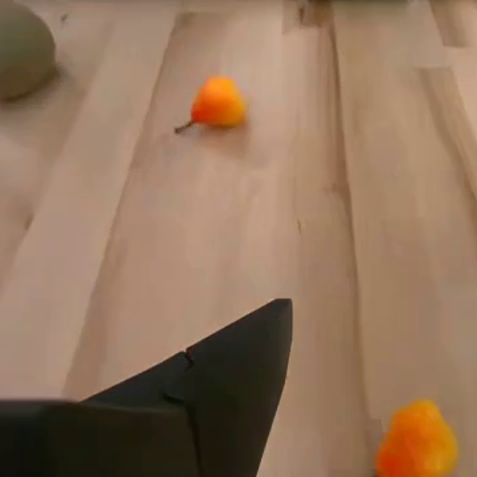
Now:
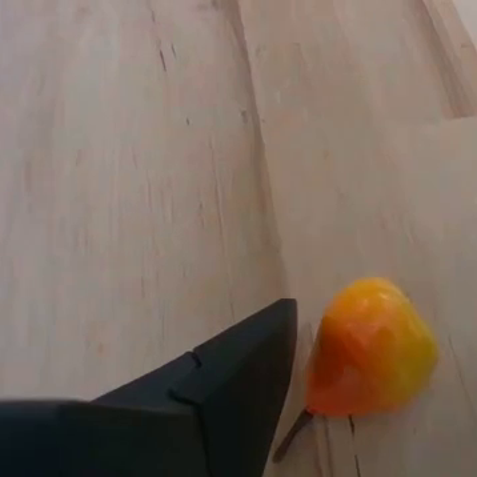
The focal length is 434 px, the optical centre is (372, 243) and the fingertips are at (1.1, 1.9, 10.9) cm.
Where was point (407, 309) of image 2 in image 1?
[444, 427]
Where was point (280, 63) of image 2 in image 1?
[374, 235]
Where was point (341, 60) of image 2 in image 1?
[414, 237]
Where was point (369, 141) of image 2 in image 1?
[429, 299]
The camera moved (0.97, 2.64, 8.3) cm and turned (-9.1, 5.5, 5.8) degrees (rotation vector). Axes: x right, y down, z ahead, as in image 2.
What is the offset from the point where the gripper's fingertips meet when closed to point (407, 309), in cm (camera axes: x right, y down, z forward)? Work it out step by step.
Same point in image 1: (444, 427)
Lens distortion: small, but the shift is too small to rely on once the turn is undone
Depth ≈ 11.2 cm
Right of the camera = (x - centre x) · depth / focal length = (407 - 372) · 11.2 / 434 = 0.9 cm
Down from the camera = (y - centre y) · depth / focal length = (309 - 243) · 11.2 / 434 = 1.7 cm
From the fingertips = (right, down, depth) - fingertips = (0.9, 1.7, 11.2) - (1.1, 1.9, 10.9) = (-0.2, -0.2, 0.3) cm
Would the fingertips close on that exact spot? yes
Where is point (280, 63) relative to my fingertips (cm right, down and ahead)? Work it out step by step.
Same point in image 1: (374, 235)
Lens distortion: small
With the camera's turn undone = (374, 235) rotated by (9.1, -5.5, -5.8) degrees = (328, 167)
Disparity in y = 167 - 63 = 104 px
Pixels from centre = 167 - 243 = -76 px
Depth = (focal length · move down - pixels from centre · move ahead) / disparity = (434 · 2.64 - (-76) · 8.3) / 104 = (1145.76 - (-630.8)) / 104 = 1776.56 / 104 = 17.1 cm
Right of the camera = (x - centre x) · depth / focal length = (280 - 372) · 17.1 / 434 = -3.6 cm
Down from the camera = (y - centre y) · depth / focal length = (63 - 243) · 17.1 / 434 = -7.1 cm
From the fingertips = (right, down, depth) - fingertips = (-3.6, -7.1, 17.1) - (1.1, 1.9, 10.9) = (-4.7, -9.0, 6.2) cm
Would the fingertips close on that exact spot? no
